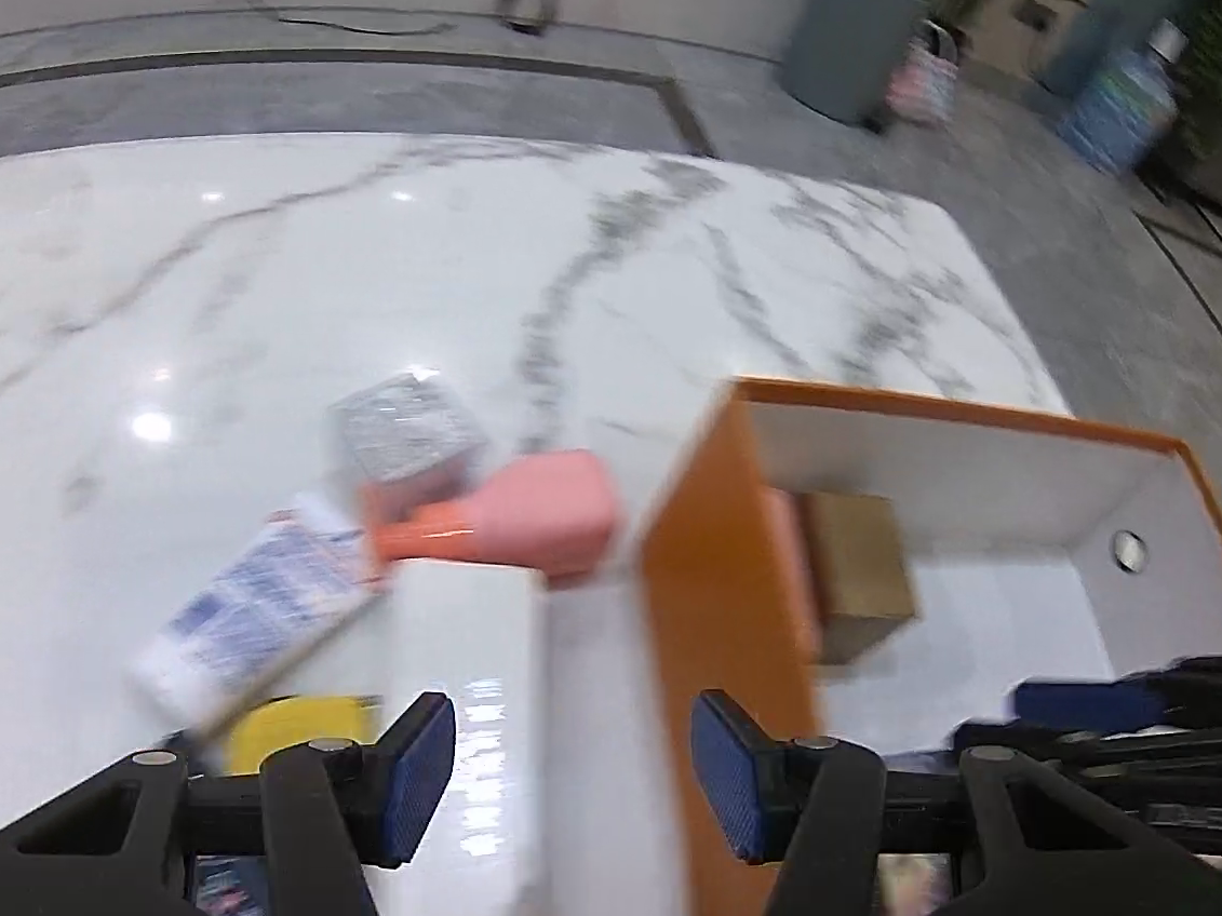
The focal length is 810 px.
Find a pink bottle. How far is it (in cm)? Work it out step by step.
Location: (547, 511)
Edges: (372, 541), (617, 506)
Size in the image = √((617 − 372)² + (541 − 506)²) = 247 px
Physical size ≈ 9.7 cm
Depth = focal length × physical size ÷ size in the image = 810 × 9.7 ÷ 247 = 31.8 cm
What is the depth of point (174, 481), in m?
0.325
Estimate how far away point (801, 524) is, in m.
0.322
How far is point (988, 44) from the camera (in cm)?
185.9
